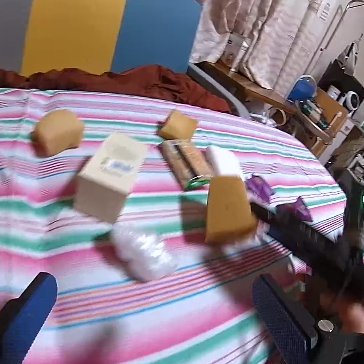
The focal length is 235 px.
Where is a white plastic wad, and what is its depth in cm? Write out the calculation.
Position in the image: (144, 251)
Edges: (121, 223), (162, 277)
Apparent span = √((162 - 121)² + (277 - 223)²) = 68 px
Physical span ≈ 6.3 cm
Distance = focal length × physical span / apparent span = 235 × 6.3 / 68 = 21.8 cm
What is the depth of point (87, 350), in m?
0.158
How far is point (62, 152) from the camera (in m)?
0.299
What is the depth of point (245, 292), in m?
0.243
